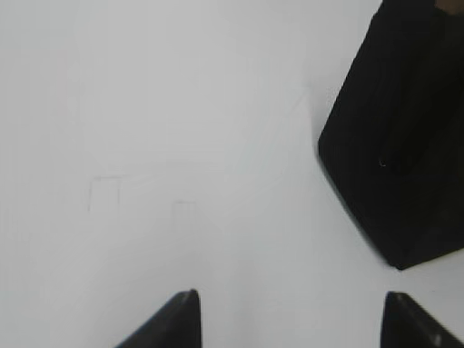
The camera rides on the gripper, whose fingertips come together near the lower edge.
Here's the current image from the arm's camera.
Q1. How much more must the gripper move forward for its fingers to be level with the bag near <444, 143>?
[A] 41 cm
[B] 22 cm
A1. B

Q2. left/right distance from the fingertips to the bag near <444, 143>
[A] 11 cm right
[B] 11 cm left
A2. A

